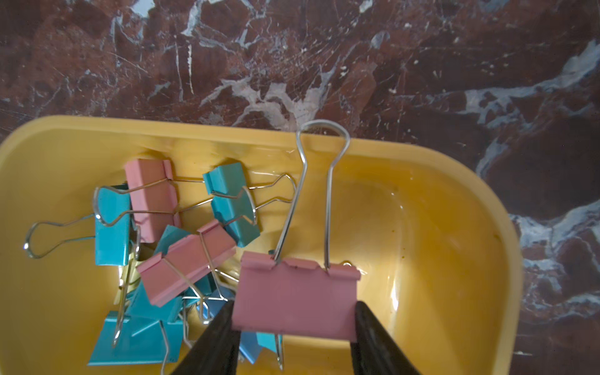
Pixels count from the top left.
Figure out the length of the pink clip. Round it.
2 inches
The storage box — depth?
(A) 3 inches
(B) 1 inch
(C) 7 inches
A
the depth at the pink clip?
(A) 3 inches
(B) 2 inches
A
